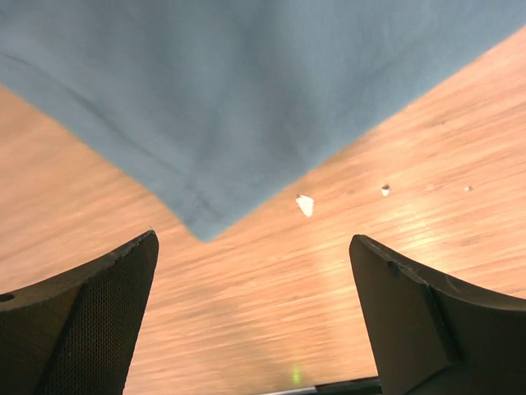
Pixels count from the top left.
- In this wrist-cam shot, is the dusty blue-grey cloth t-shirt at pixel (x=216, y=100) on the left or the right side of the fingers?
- Left
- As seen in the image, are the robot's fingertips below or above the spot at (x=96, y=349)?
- Above
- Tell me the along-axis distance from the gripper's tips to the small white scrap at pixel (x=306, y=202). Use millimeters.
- Roughly 42 mm
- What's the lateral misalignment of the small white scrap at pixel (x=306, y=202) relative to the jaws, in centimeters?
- 2.9 cm to the right
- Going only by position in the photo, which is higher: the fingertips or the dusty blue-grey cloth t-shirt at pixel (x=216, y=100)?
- The dusty blue-grey cloth t-shirt at pixel (x=216, y=100)
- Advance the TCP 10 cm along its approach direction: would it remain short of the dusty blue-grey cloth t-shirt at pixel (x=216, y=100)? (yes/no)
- No
